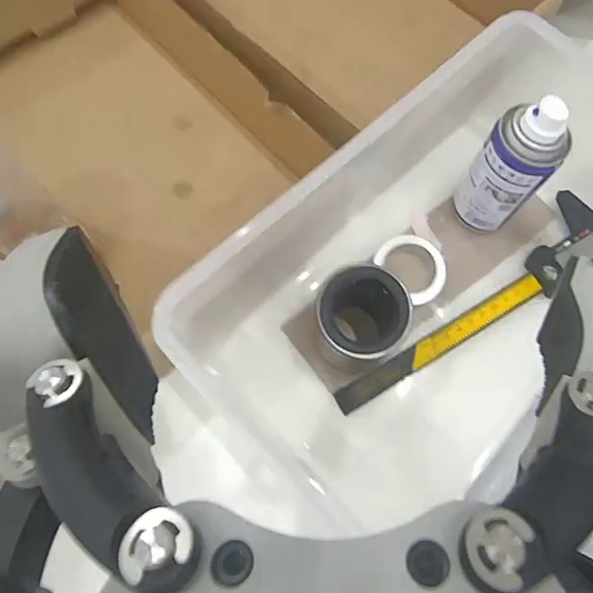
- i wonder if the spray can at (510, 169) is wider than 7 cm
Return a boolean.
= false
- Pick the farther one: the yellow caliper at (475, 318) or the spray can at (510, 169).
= yellow caliper
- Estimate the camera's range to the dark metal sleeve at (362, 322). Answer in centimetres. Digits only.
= 27.1
